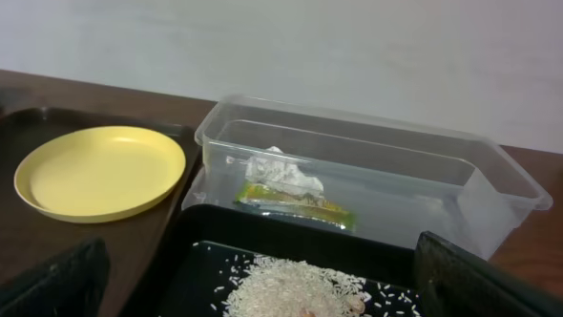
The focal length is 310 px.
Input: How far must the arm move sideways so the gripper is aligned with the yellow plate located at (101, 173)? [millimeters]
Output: left: 189 mm
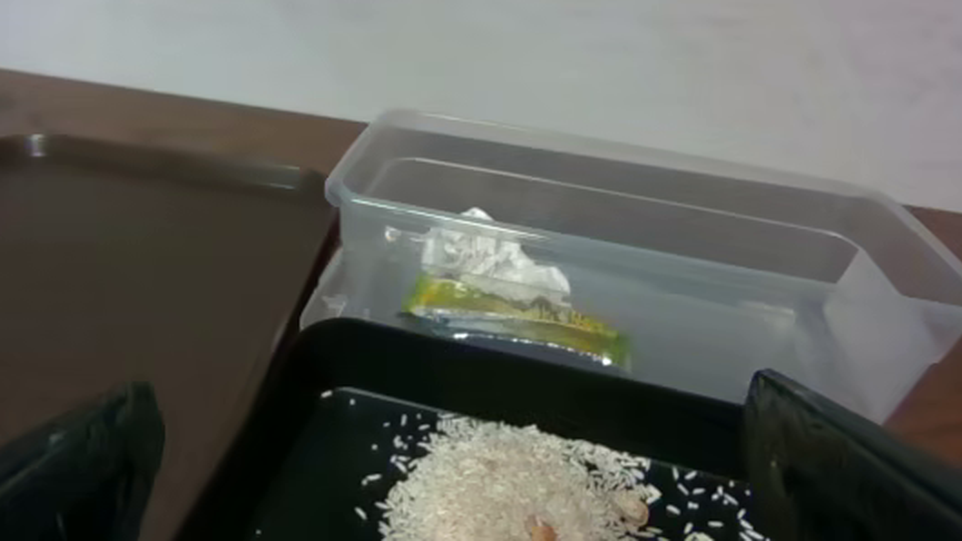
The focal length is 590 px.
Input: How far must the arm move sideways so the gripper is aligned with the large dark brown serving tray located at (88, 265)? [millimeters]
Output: left: 229 mm
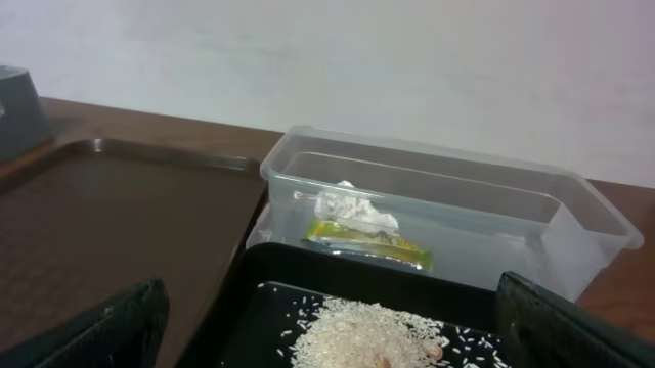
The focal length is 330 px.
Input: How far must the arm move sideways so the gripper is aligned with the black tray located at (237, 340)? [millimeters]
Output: left: 68 mm
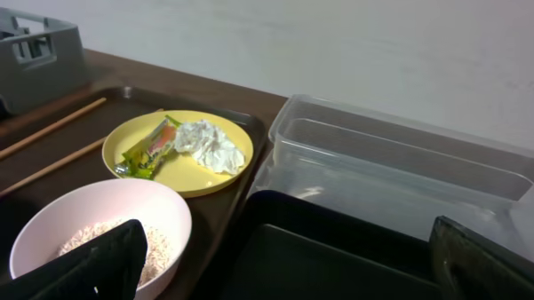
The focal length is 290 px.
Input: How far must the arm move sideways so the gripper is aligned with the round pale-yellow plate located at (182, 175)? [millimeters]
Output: left: 122 mm
